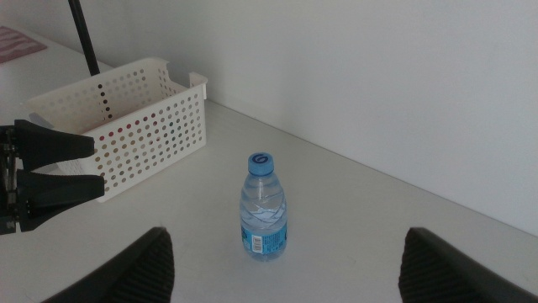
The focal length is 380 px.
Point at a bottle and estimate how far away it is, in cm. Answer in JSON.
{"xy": [265, 206], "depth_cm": 47.0}
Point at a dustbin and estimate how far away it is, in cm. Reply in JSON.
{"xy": [126, 118], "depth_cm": 58.8}
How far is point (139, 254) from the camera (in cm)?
9.5
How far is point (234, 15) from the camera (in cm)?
74.0
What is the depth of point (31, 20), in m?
1.320
